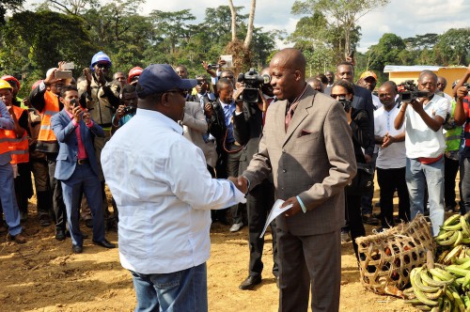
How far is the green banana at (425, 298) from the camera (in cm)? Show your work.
Edges: (413, 288), (436, 304)
True span ≈ 22.9 cm
Span in the image = √((436 − 413)² + (304 − 288)²) = 28 px
Focal length ≈ 430 px
Distance from the camera = focal length × true span / span in the image = 430 × 22.9 / 28 = 351.7 cm
